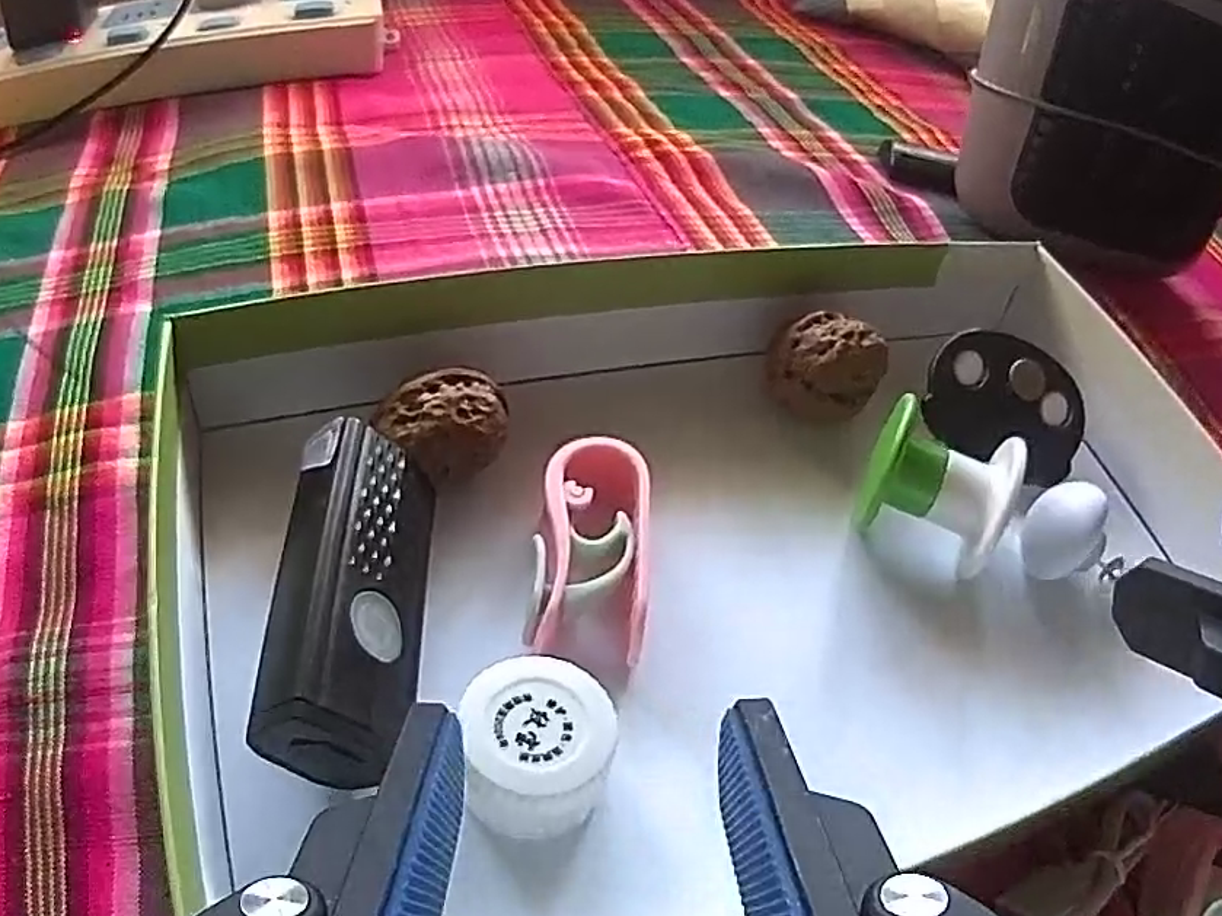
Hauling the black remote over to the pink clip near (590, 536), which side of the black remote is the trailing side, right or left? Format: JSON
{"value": "left"}
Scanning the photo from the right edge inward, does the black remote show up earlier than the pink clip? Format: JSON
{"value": "no"}
